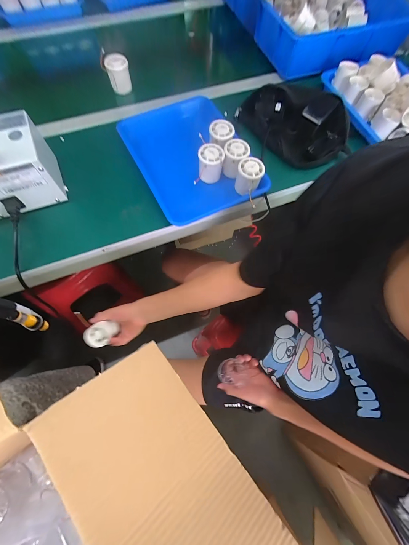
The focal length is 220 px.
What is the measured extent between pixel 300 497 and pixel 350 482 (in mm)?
366

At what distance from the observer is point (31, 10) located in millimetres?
816

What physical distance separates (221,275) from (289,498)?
94.3 cm

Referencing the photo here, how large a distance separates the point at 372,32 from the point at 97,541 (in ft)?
3.880

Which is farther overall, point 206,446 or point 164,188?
point 164,188

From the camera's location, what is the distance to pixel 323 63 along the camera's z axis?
686 millimetres

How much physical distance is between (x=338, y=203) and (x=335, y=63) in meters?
0.702

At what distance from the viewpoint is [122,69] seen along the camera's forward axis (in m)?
0.637

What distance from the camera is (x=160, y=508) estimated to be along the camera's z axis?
21.8cm

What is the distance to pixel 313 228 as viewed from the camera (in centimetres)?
27.2

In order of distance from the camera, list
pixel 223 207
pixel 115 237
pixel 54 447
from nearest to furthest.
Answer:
pixel 54 447 < pixel 223 207 < pixel 115 237

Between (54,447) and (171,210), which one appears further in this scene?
(171,210)

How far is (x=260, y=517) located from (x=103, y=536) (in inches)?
7.31

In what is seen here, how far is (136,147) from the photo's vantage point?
0.671 meters

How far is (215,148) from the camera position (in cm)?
50.4

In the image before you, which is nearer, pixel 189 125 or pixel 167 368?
pixel 167 368

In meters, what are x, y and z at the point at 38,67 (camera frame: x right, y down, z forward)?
(-0.586, -0.707, 0.861)

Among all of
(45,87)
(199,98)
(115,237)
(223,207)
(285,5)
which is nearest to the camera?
(223,207)

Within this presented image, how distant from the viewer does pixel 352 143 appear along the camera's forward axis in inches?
24.60

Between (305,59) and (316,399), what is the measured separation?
84.0 cm

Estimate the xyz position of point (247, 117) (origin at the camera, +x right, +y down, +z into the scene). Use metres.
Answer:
(0.113, -0.394, 0.626)

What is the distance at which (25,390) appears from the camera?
1.814 feet

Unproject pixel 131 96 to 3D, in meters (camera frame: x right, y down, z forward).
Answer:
(-0.211, -0.494, 0.693)
